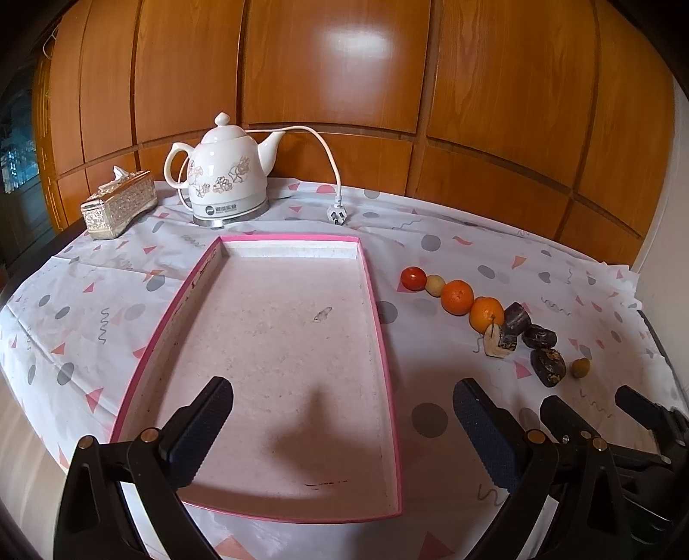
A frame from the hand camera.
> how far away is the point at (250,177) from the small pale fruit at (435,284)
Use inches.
13.2
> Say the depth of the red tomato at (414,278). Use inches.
11.8
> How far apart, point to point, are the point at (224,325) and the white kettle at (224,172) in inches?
10.6
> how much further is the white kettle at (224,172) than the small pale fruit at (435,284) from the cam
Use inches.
2.4
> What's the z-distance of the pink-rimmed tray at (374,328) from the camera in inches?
8.4
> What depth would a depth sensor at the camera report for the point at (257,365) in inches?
8.1
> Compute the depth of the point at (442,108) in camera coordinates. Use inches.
14.9
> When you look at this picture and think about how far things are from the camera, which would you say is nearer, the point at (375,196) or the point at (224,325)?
point at (224,325)
